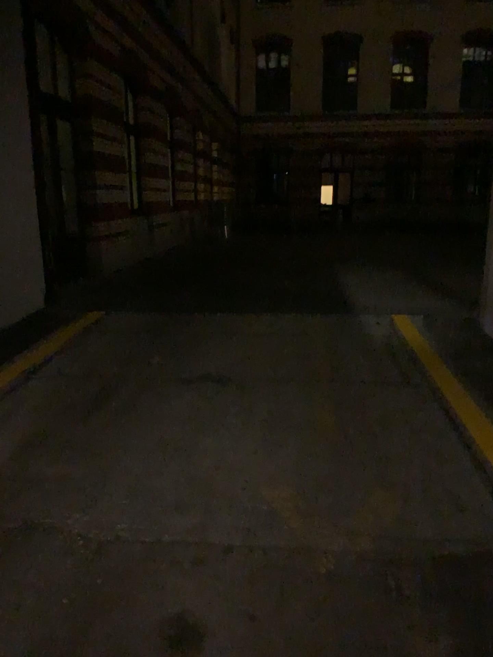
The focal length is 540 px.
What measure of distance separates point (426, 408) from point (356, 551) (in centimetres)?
149

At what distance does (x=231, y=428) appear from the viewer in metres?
3.26

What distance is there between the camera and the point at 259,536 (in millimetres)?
2311

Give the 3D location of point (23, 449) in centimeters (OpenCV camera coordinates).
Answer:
(-125, 72, 304)

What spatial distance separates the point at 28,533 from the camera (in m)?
2.35

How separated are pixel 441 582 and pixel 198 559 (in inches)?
37.1

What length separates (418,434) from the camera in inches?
124

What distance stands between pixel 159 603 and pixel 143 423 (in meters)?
1.45

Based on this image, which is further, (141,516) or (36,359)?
(36,359)

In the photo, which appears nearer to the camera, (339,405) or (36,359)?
(339,405)

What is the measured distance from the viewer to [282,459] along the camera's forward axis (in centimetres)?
291

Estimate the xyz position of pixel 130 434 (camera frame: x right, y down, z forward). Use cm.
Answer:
(-68, 66, 320)

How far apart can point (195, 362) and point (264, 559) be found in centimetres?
227

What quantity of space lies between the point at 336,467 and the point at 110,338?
2.70 m

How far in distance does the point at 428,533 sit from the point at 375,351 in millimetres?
2291

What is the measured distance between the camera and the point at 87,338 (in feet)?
15.9

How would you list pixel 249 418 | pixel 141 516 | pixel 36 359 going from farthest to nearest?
pixel 36 359 > pixel 249 418 > pixel 141 516

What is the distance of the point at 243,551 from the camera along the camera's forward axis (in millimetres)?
2221

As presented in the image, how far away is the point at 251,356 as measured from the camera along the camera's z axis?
441cm

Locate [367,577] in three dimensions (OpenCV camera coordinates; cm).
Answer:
(47, 98, 208)

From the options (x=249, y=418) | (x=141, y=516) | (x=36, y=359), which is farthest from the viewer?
(x=36, y=359)

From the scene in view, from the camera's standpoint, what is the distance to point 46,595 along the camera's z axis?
2.01 metres

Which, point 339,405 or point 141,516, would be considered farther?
point 339,405
